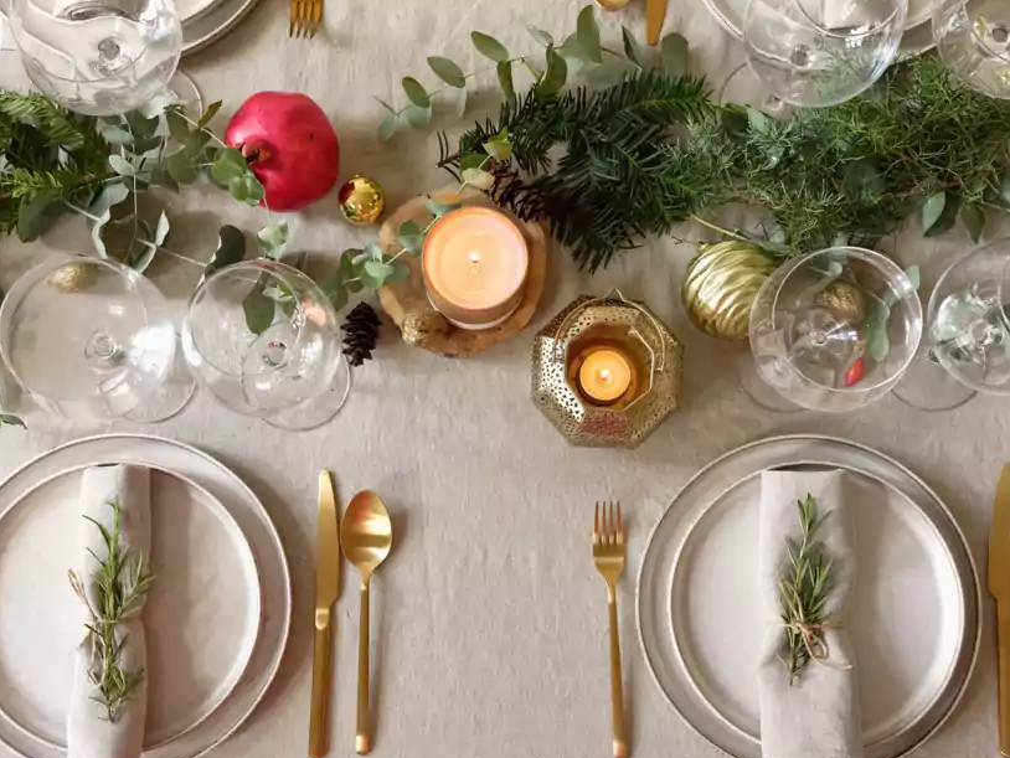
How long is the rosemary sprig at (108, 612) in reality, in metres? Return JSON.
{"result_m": 0.167}
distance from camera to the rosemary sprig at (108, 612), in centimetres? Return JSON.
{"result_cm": 90.5}
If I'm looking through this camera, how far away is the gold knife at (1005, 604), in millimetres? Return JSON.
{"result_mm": 925}
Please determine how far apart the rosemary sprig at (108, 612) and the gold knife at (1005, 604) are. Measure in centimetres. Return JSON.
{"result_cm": 68.5}
